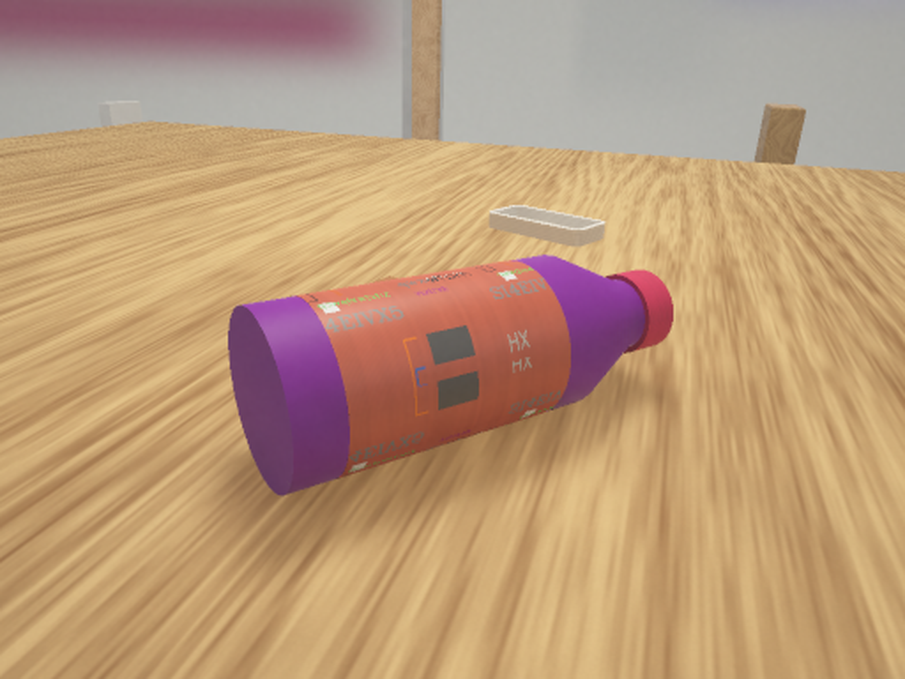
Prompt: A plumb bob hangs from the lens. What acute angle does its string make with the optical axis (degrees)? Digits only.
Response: 67

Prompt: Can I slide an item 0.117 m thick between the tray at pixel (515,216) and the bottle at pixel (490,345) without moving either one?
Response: Yep

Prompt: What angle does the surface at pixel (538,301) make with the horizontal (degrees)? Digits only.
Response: 41

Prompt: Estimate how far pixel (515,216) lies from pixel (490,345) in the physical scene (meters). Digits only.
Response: 0.330

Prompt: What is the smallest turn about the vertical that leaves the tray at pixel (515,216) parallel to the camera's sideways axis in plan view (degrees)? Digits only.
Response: 41

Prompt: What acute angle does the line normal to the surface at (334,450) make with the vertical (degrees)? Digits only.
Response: 78

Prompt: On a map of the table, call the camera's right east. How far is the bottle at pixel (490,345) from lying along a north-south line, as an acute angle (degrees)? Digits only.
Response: 56

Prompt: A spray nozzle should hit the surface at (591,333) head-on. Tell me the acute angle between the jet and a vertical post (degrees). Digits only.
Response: 70

